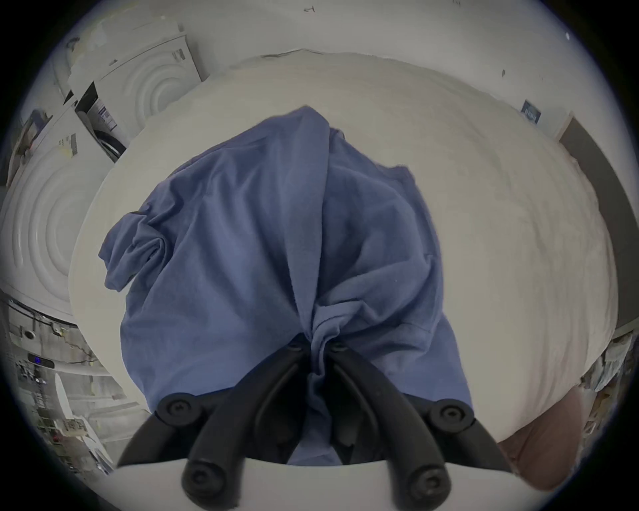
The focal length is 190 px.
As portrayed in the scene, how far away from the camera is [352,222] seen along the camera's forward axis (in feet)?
0.473

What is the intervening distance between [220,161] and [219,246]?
4.09 inches

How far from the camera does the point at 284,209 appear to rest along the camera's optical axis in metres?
0.135

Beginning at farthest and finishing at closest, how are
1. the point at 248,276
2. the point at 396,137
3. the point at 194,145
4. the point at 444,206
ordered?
the point at 194,145 → the point at 396,137 → the point at 444,206 → the point at 248,276

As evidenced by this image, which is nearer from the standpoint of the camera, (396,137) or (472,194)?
(472,194)

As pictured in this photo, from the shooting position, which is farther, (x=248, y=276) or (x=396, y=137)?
(x=396, y=137)

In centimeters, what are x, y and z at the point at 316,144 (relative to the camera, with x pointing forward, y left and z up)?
(15.5, 0.3, 10.3)

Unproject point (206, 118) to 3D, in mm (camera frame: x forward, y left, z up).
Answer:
(254, 218, 264)

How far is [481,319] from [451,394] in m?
0.068

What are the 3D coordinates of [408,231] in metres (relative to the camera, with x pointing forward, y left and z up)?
(0.135, -0.068, 0.019)

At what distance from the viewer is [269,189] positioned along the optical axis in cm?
15.5

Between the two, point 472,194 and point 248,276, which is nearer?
point 248,276

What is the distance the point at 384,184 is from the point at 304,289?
0.110 metres

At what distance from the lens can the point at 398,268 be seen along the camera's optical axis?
0.125m

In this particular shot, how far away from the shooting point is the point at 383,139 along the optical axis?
19.2 cm

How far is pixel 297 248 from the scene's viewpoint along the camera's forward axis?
0.126m

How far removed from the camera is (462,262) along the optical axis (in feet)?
0.445

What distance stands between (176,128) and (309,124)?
13.47 inches

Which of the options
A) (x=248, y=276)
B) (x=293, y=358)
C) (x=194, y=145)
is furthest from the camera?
(x=194, y=145)

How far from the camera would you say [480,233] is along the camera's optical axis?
0.144m

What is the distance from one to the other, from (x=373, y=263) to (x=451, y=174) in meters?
0.156

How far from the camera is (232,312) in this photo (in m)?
0.129
